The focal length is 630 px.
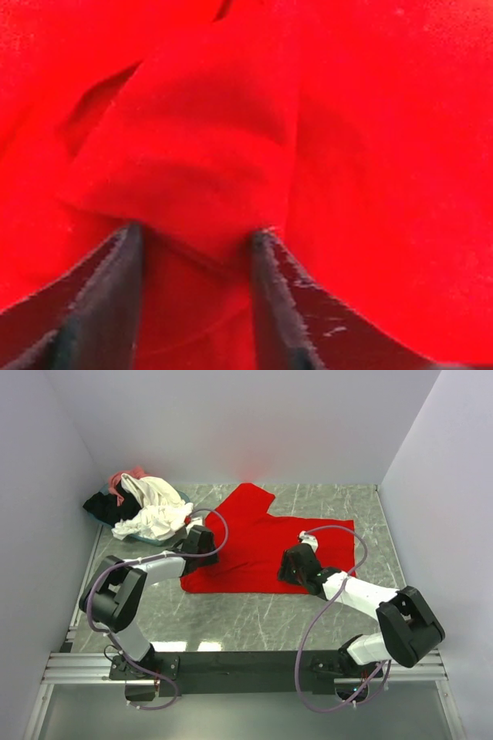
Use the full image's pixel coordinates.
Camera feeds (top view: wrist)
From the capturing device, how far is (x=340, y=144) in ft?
0.535

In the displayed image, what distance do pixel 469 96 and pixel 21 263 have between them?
12.5 cm

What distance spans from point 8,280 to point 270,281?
0.065m

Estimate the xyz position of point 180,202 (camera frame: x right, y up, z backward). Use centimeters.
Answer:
(-1.5, -0.4, -14.4)

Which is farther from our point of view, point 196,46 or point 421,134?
point 421,134

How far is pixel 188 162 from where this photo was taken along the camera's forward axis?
142 millimetres

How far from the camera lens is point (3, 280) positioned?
140 mm

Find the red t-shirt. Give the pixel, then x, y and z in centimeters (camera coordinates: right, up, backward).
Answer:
(193, 125), at (-1.2, 1.4, -14.2)

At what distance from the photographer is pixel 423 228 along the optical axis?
0.175 metres

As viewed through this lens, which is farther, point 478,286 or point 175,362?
point 478,286

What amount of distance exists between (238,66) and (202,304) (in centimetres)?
5.8

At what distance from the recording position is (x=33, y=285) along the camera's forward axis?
141 millimetres

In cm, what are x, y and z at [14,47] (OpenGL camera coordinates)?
(-5.2, 3.1, -13.8)

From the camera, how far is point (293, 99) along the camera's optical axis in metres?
0.149

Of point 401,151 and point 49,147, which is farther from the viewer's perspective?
point 401,151

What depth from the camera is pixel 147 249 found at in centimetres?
15.0

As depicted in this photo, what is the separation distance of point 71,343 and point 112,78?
0.246ft

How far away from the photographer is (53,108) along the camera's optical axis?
140 mm
